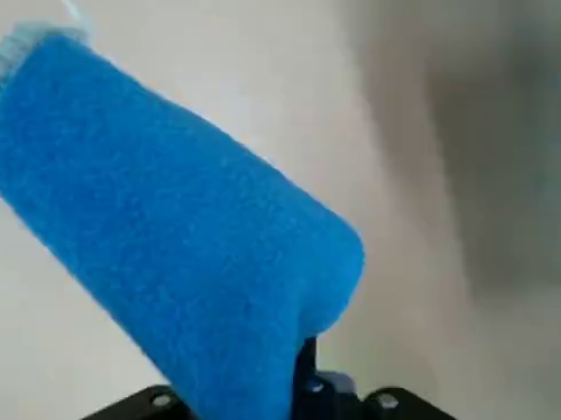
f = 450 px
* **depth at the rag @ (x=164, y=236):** 4.9 inches
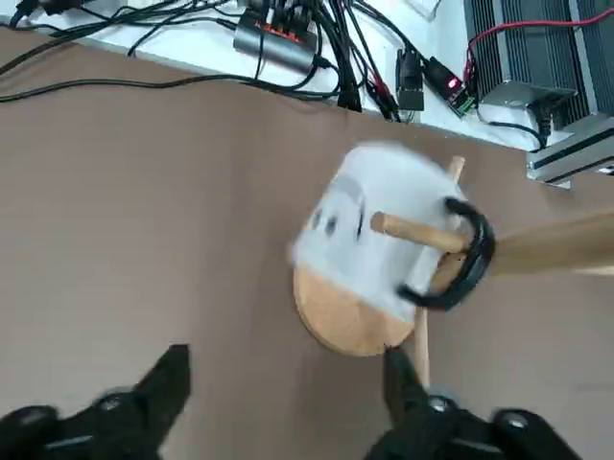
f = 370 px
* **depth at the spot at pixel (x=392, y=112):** 18.6 inches
